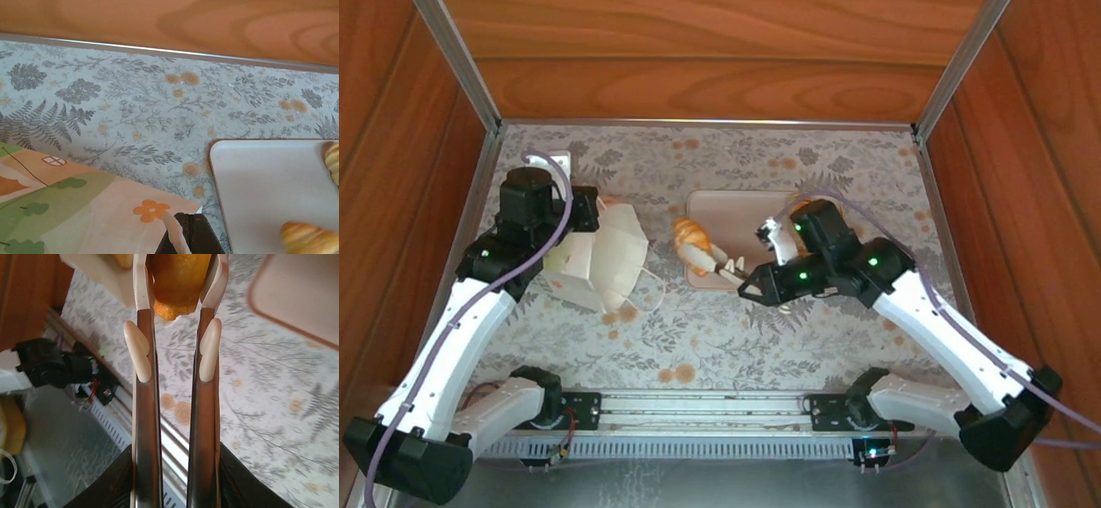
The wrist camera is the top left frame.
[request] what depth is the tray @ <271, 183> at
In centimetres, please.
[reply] 44.6 centimetres
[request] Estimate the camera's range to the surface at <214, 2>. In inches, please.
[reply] 21.3 inches
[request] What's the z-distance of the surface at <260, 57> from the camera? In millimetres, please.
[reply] 679 millimetres
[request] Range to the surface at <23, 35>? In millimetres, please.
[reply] 520 millimetres
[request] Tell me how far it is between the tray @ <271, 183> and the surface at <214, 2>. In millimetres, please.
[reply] 377 millimetres
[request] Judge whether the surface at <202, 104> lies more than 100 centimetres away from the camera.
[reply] No
